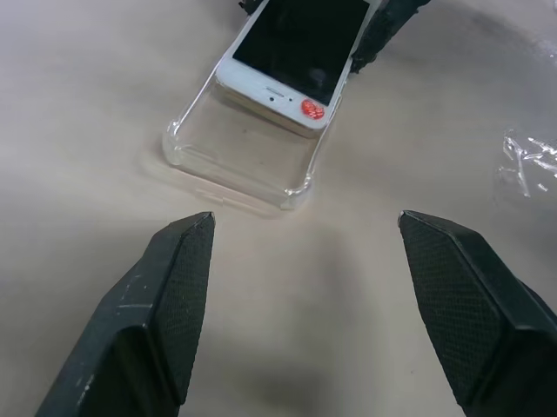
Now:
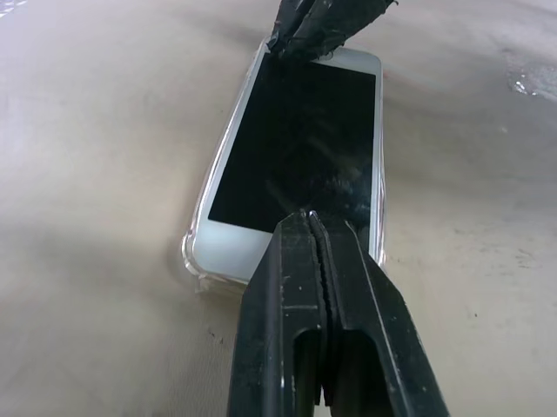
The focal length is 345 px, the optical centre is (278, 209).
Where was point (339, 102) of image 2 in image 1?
[340, 0]
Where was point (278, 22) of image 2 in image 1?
out of view
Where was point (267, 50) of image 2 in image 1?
out of view
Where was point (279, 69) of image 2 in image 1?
out of view
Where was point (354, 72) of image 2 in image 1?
out of view
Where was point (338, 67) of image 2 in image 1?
out of view
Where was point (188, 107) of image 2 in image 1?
out of view
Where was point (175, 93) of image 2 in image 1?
out of view
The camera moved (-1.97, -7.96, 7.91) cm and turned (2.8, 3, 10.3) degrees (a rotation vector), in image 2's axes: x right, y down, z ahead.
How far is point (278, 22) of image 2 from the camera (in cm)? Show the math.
Same point in image 1: out of view, so can't triangulate
Depth: about 14.4 cm
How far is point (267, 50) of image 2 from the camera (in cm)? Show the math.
Same point in image 1: out of view, so can't triangulate
Depth: about 15.1 cm
